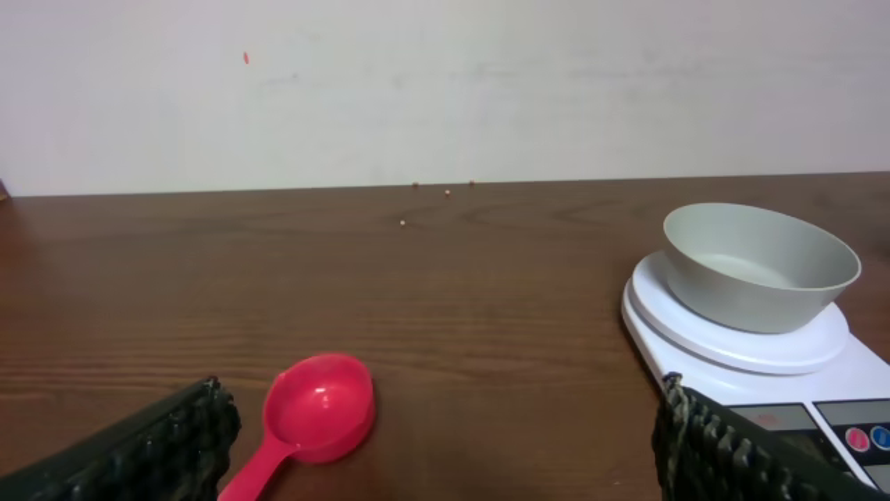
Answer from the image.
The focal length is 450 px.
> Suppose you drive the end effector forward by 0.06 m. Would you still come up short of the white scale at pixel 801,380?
Yes
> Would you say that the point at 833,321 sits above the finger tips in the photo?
Yes
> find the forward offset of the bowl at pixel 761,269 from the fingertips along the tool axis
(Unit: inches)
~9.3 in
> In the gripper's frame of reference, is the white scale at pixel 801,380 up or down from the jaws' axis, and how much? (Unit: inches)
Down 4.9 in
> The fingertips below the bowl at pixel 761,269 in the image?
Yes
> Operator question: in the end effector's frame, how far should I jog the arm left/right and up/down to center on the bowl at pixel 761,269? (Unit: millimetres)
Right 244 mm, down 94 mm
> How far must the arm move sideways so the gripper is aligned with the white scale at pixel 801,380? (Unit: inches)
Right 8.7 in
